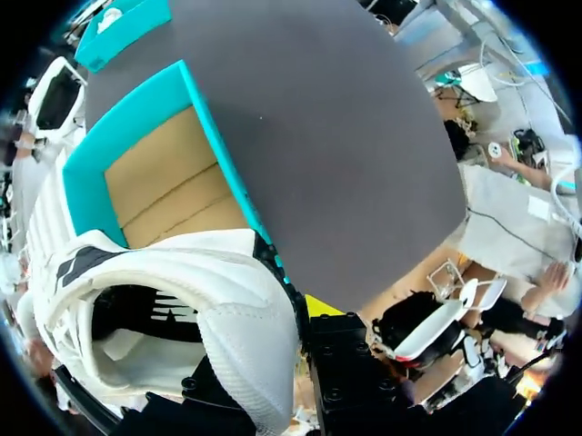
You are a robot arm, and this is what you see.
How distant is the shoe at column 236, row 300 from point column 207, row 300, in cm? about 1.1 cm
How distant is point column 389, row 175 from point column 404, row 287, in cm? about 139.2 cm
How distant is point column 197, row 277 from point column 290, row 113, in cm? about 36.8 cm
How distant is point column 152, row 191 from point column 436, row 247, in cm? about 75.1 cm
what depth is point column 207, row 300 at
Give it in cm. about 6.1 cm
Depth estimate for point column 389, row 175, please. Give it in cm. about 39.8 cm
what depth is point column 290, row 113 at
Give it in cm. about 34.2 cm
